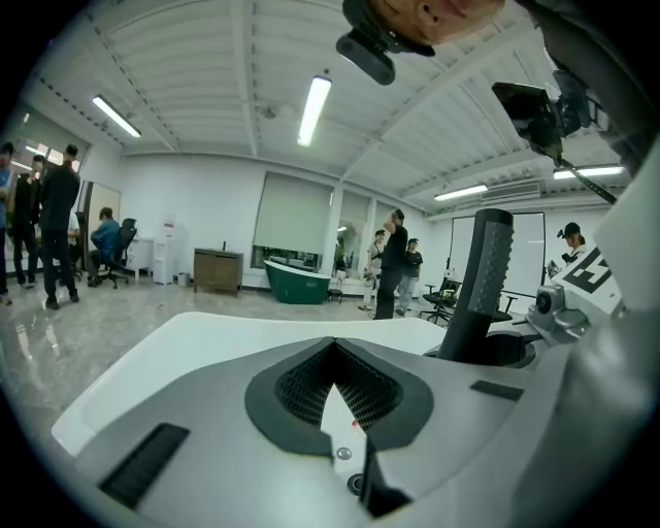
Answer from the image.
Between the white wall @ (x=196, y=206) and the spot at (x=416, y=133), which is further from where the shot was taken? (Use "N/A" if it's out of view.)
The white wall @ (x=196, y=206)
